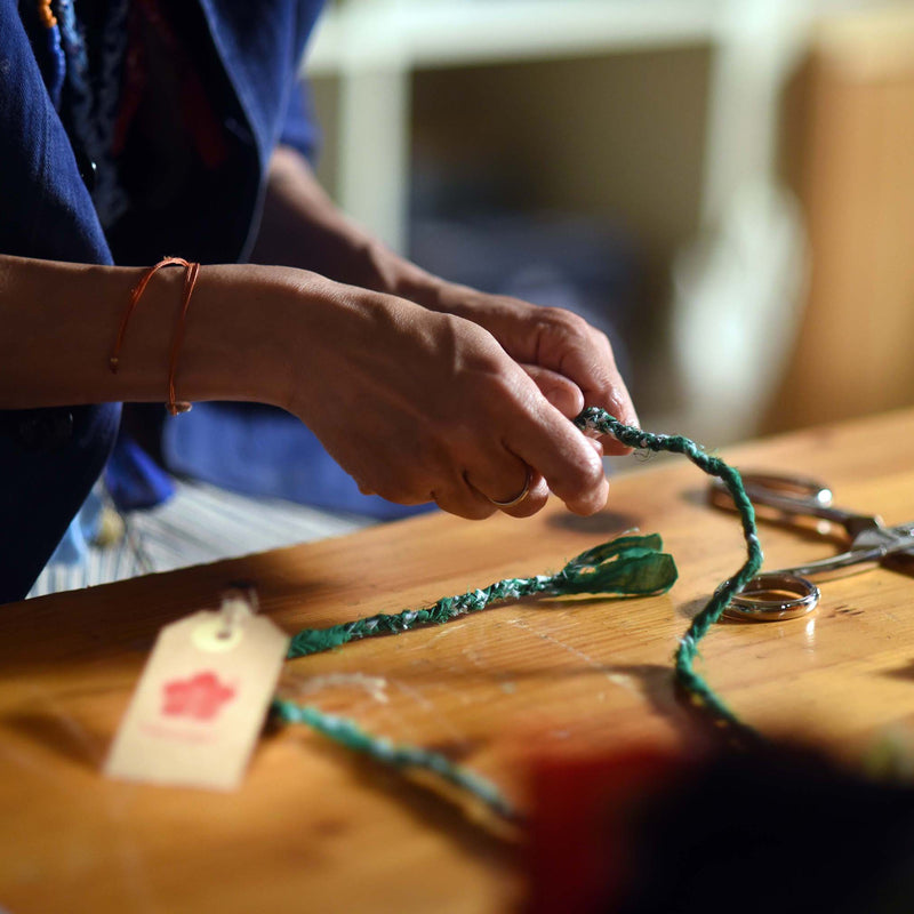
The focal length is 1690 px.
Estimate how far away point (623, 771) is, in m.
0.67
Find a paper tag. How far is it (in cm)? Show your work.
Pixel: (201, 699)
Edges: (146, 782), (256, 617)
Apparent size = sqrt((256 - 146)**2 + (782 - 617)**2) = 198 px
Real size ~ 7.9 cm
Depth = focal length * real size / apparent size = 1690 * 7.9 / 198 = 67.4 cm
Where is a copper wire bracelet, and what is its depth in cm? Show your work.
Pixel: (178, 325)
Edges: (167, 257), (168, 410)
Apparent size = sqrt((168 - 167)**2 + (410 - 257)**2) = 153 px
Real size ~ 7.1 cm
Depth = focal length * real size / apparent size = 1690 * 7.1 / 153 = 78.4 cm
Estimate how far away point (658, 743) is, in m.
0.68
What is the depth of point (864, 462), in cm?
103.5
